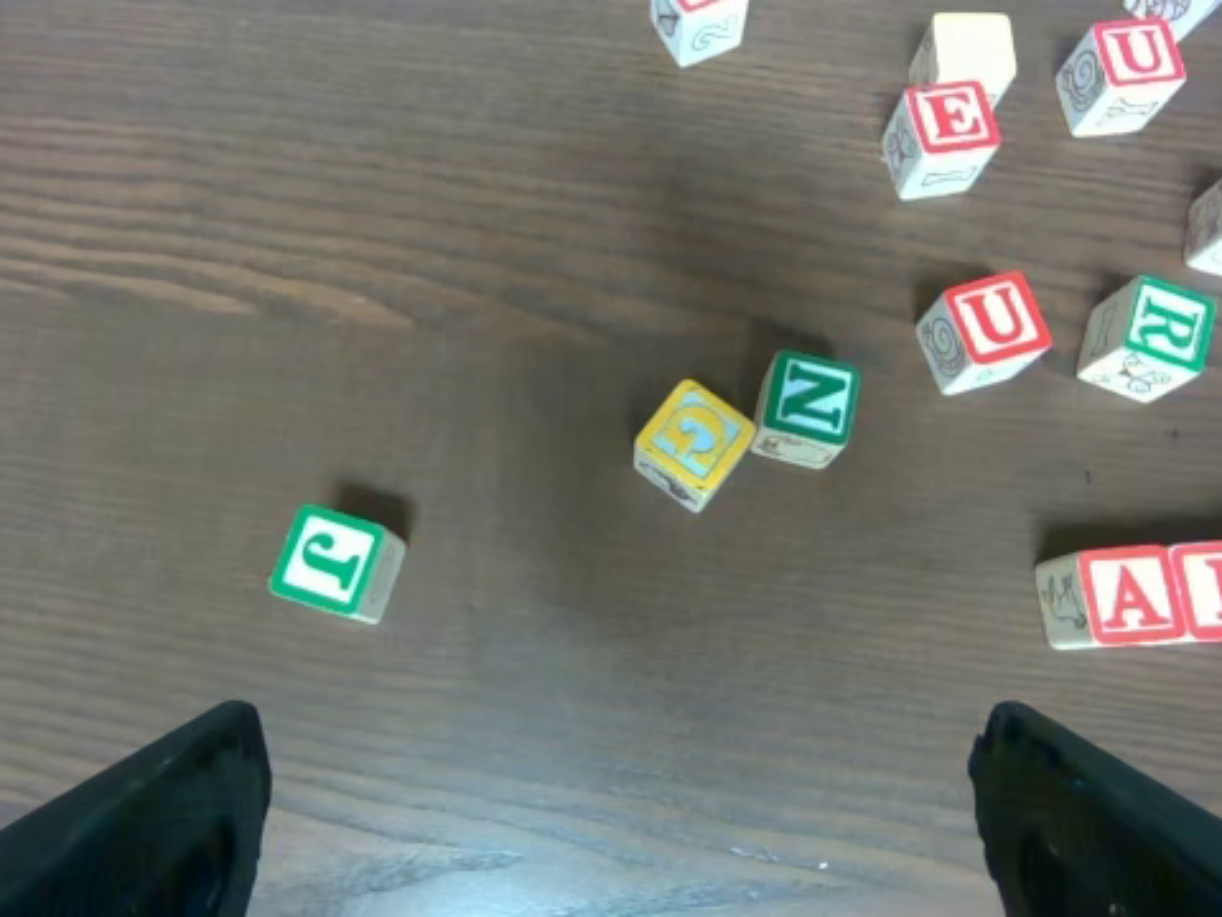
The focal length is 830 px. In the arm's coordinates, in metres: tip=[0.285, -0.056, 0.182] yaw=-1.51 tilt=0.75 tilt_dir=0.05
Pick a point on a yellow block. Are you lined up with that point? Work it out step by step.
Yellow block: pixel (696, 436)
Spot straight below the gripper: (599, 724)
Gap right in the image ≈ 0.030 m
Gap up in the image ≈ 0.091 m
Image right, in the arm's axes = (cos(yaw), sin(yaw)) = (cos(-1.51), sin(-1.51)) = (0.061, -0.998)
Image up, in the arm's axes = (-sin(yaw), cos(yaw)) = (0.998, 0.061)
Move = gap right · image right + gap up · image up = 0.030 · (0.061, -0.998) + 0.091 · (0.998, 0.061) = (0.093, -0.024) m
New position = tip + move = (0.285, -0.056) + (0.093, -0.024) = (0.378, -0.080) m
Distance to move = √(0.093² + (-0.024)²) = 0.096 m
Lined up (within 0.02 m)? 0.096 ≥ 0.02, so no
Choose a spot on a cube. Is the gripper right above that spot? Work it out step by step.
Cube: pixel (808, 390)
Spot straight below the gripper: (599, 724)
Gap right in the image ≈ 0.068 m
Gap up in the image ≈ 0.108 m
Image right, in the arm's axes = (cos(yaw), sin(yaw)) = (cos(-1.51), sin(-1.51)) = (0.061, -0.998)
Image up, in the arm's axes = (-sin(yaw), cos(yaw)) = (0.998, 0.061)
Move = gap right · image right + gap up · image up = 0.068 · (0.061, -0.998) + 0.108 · (0.998, 0.061) = (0.112, -0.061) m
New position = tip + move = (0.285, -0.056) + (0.112, -0.061) = (0.397, -0.117) m
Distance to move = √(0.112² + (-0.061)²) = 0.128 m
Lined up (within 0.02 m)? 0.128 ≥ 0.02, so no
